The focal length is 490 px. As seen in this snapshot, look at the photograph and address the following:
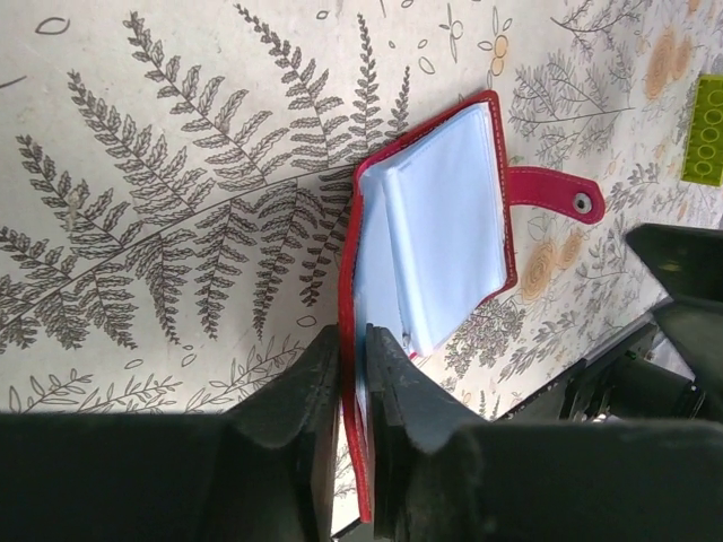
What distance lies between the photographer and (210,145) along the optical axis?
13.6 cm

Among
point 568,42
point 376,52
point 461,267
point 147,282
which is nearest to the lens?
point 147,282

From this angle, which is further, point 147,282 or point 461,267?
point 461,267

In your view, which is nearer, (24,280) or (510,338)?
(24,280)

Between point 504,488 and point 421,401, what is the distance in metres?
0.055

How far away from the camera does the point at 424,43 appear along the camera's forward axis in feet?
0.585

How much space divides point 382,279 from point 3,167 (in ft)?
0.371

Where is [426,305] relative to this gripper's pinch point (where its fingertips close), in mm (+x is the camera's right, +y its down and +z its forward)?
(29, -6, 55)

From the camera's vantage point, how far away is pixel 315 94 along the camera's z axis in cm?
15.4

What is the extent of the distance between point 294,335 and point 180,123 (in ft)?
0.280

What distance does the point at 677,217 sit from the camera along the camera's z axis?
482 mm

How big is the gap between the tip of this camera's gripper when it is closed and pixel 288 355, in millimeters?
43

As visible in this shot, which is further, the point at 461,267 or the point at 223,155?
the point at 461,267

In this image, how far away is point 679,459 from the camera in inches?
1.23

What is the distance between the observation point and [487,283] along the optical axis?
9.24 inches

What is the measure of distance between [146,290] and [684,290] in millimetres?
259

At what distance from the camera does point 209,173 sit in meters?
0.138

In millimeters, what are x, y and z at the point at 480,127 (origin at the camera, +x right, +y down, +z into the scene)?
(50, -60, 202)

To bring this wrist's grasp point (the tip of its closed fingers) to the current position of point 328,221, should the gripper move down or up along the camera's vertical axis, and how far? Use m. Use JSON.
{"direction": "up", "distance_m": 0.038}

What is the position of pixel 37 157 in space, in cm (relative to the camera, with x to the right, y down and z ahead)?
(-7.3, -2.6, 10.9)

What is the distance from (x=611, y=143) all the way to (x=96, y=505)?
0.356m

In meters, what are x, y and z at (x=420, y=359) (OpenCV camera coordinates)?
(0.030, 0.045, 0.246)

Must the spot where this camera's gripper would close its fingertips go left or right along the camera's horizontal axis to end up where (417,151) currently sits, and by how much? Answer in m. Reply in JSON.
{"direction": "right", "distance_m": 0.022}

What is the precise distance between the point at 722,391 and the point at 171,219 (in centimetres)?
22.9

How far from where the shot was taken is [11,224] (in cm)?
11.0

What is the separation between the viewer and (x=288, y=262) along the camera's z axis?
16.8cm

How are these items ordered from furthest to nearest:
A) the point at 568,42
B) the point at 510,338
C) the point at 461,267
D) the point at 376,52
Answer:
the point at 510,338 > the point at 568,42 > the point at 461,267 > the point at 376,52
